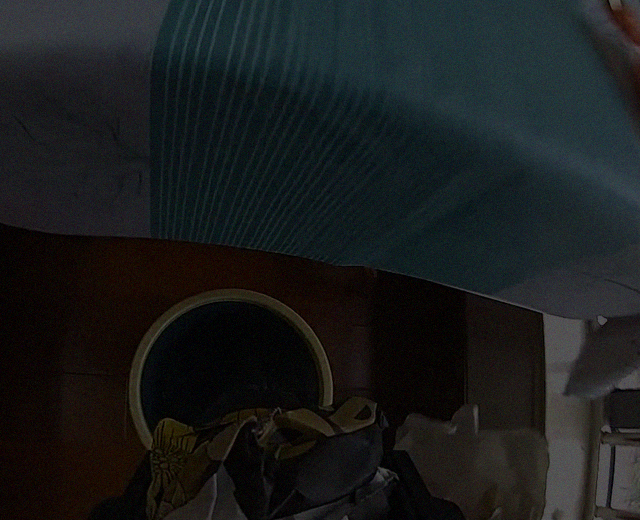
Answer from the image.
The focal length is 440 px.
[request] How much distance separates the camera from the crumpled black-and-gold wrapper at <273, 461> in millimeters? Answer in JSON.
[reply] {"result_mm": 80}
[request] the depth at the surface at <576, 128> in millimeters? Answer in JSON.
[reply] {"result_mm": 167}
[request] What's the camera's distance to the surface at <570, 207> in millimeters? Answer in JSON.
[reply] {"result_mm": 167}
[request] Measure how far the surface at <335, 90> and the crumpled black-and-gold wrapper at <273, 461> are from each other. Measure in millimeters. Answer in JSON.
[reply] {"result_mm": 106}
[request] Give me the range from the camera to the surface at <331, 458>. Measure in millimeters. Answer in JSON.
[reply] {"result_mm": 82}
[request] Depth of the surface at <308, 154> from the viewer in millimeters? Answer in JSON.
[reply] {"result_mm": 157}
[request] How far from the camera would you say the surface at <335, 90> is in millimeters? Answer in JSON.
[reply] {"result_mm": 130}
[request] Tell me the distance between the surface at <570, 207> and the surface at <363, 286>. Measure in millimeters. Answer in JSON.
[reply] {"result_mm": 684}
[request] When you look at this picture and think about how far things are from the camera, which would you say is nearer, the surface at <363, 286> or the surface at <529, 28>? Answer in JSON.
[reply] {"result": "surface at <529, 28>"}
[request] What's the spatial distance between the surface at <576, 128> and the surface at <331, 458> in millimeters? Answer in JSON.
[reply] {"result_mm": 174}
